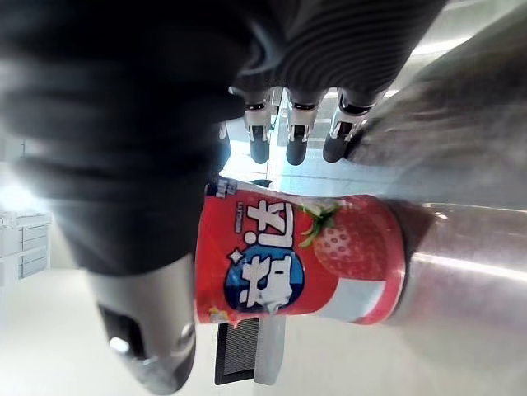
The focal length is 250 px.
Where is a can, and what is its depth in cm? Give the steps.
Position in the image: (277, 253)
Edges: (299, 313), (300, 196)
Size in the image = sqrt((300 - 299)**2 + (313 - 196)**2) = 117 px
Actual size ~ 4.5 cm
Depth = focal length * actual size / size in the image = 250 * 4.5 / 117 = 9.6 cm
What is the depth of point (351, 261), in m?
0.093
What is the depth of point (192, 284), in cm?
7.3
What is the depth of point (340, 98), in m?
0.107
